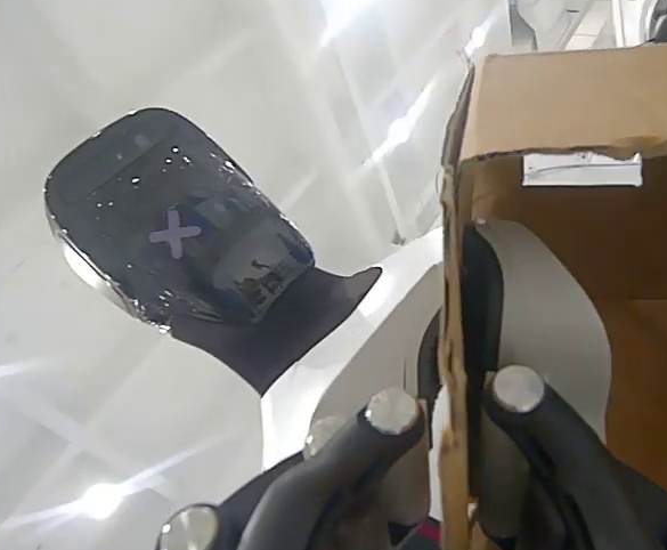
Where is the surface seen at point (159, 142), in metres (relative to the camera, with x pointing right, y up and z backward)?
(-0.141, 0.112, -0.490)

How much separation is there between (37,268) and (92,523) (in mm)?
1800

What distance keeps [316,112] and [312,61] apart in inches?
14.83

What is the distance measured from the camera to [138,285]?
46.7cm

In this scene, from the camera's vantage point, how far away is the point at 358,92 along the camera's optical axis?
446.3 cm

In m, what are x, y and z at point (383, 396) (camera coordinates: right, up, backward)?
(0.009, -0.019, -0.086)

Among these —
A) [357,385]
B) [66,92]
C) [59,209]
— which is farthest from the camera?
[66,92]

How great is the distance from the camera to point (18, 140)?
336.5 cm

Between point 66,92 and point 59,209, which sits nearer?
point 59,209

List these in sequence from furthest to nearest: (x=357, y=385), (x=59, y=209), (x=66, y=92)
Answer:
1. (x=66, y=92)
2. (x=59, y=209)
3. (x=357, y=385)

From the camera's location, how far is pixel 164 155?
1.599 feet

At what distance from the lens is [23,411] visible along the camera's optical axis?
3.69m

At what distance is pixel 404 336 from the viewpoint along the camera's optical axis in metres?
0.10

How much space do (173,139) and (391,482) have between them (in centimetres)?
46.0

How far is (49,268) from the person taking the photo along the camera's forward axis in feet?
11.81

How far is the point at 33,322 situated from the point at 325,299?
3627 millimetres

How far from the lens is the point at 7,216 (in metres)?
3.43

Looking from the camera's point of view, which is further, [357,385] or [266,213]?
[266,213]

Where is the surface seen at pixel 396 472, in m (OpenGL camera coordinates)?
(0.010, -0.030, -0.082)

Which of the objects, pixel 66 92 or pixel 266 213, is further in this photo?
pixel 66 92

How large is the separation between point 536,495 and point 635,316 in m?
0.13

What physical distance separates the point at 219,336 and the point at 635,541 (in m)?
0.45

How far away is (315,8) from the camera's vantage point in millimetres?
4064
